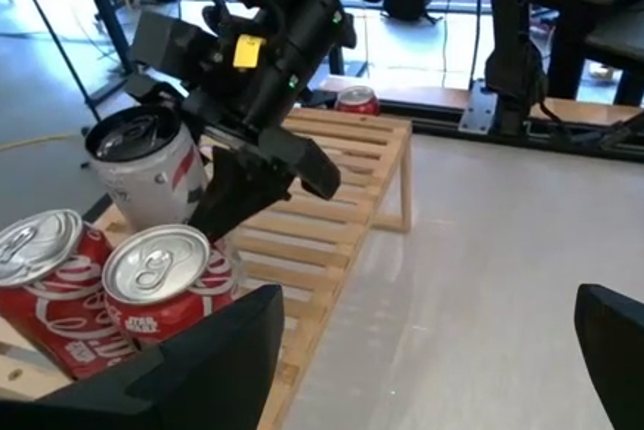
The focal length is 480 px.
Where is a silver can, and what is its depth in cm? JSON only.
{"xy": [142, 148], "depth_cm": 27.7}
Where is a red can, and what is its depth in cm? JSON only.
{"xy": [355, 95], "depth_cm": 69.8}
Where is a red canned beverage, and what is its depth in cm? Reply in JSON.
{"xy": [172, 275], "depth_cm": 23.8}
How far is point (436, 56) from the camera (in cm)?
271.9
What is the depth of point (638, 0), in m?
1.011
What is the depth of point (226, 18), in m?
0.276
